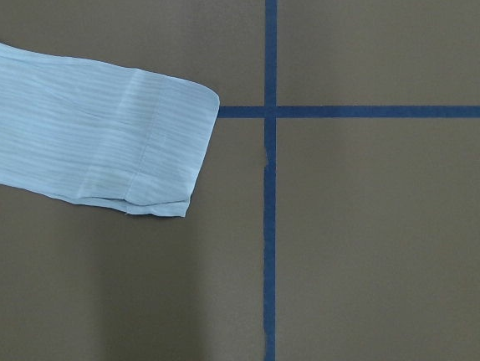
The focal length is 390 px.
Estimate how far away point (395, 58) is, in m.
0.32
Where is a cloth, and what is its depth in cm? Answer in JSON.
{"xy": [79, 131], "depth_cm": 32.9}
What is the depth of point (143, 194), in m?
0.32
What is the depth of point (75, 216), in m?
0.33
